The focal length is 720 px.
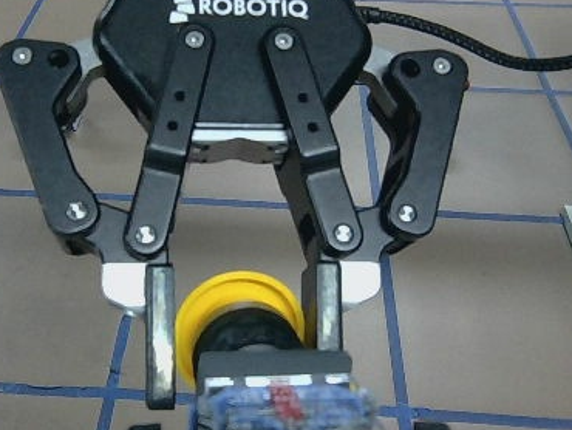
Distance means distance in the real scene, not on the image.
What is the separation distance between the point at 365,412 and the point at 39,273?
58.4 cm

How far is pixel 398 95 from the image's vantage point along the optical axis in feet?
0.708

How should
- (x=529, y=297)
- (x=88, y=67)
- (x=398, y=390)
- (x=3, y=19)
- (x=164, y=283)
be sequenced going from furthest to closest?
(x=3, y=19), (x=529, y=297), (x=398, y=390), (x=88, y=67), (x=164, y=283)

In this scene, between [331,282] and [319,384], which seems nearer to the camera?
[319,384]

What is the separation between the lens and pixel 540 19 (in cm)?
109.6

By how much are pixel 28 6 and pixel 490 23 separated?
0.691 meters

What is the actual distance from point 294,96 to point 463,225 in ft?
1.934

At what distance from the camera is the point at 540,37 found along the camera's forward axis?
1057 mm

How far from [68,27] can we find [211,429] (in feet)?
3.199

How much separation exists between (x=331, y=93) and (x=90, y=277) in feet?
1.690

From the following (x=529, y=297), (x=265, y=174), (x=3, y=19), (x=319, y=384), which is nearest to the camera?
(x=319, y=384)

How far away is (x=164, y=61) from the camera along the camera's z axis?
20.2cm

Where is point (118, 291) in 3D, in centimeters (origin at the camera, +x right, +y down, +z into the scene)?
(-4.4, 2.0, 18.4)

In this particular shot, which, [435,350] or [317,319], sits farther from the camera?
[435,350]

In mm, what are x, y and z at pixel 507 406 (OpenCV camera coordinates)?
(181, 156, 607)

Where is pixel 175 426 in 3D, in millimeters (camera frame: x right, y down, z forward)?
(-88, 168, 570)

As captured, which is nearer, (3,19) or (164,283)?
(164,283)

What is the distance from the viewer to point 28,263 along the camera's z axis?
0.683 m

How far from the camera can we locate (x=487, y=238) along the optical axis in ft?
2.453

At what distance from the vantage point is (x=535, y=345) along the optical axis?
65.3cm

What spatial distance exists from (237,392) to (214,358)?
0.014 m

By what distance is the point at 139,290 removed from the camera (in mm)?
185

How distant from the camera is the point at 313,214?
7.80 inches
